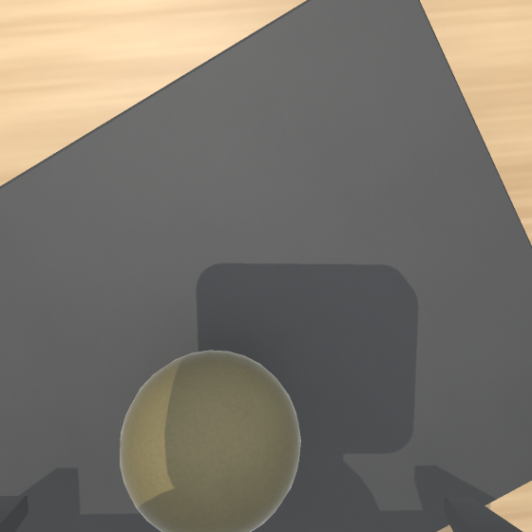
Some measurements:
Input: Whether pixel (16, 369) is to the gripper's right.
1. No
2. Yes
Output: 1
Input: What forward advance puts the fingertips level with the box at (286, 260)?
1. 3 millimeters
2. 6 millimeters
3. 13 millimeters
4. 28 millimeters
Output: 4
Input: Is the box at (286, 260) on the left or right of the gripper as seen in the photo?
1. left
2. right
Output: 2
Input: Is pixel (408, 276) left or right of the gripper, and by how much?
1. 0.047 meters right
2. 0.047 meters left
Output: 1
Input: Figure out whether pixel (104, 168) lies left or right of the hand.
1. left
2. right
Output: 1
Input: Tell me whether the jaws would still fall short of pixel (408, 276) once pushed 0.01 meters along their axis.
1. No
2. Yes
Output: 2
